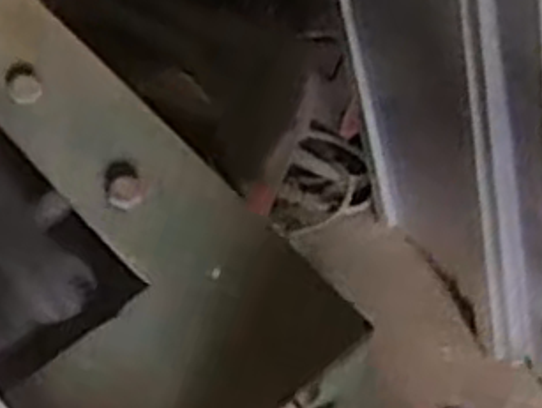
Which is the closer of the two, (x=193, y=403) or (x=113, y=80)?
(x=193, y=403)

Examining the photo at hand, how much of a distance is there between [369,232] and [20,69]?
32.31 inches

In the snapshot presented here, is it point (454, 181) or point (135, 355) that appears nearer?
point (135, 355)

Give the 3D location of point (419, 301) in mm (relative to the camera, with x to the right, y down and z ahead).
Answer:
(211, 138, 1562)

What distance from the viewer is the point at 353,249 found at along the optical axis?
1588 millimetres

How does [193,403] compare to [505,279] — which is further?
[505,279]

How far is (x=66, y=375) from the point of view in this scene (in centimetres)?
74.5

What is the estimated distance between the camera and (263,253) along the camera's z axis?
0.797m

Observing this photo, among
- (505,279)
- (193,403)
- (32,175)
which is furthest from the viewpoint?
(505,279)

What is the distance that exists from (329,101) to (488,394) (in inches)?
18.49

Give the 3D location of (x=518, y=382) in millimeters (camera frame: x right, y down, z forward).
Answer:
(341, 246, 1517)

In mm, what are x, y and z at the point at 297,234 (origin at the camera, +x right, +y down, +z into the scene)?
(38, 44, 1599)

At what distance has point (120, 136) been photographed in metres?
0.846

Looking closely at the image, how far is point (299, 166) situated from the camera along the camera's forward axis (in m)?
1.642

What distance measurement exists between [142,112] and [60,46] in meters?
0.093

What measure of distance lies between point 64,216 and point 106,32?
602mm

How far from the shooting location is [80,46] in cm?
89.4

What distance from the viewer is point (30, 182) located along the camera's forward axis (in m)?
0.838

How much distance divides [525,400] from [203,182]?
831mm

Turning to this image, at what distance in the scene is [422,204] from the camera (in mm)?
1577

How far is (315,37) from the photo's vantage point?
4.911 ft

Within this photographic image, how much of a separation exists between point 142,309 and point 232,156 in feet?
2.057

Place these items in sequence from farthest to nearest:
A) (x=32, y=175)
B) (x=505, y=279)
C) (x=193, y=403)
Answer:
(x=505, y=279)
(x=32, y=175)
(x=193, y=403)
